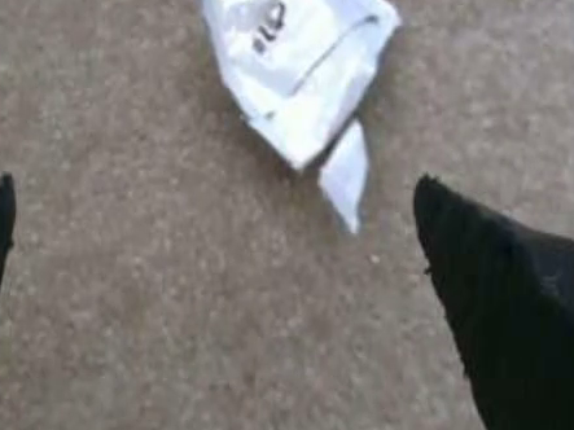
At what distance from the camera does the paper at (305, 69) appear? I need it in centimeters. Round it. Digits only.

23

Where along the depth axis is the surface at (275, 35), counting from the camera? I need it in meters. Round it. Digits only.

0.23

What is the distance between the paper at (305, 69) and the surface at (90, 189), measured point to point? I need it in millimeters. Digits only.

85

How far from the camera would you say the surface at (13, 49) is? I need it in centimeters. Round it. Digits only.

25

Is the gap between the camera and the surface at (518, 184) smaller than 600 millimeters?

Yes.

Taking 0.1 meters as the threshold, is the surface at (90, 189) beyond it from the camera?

Yes.

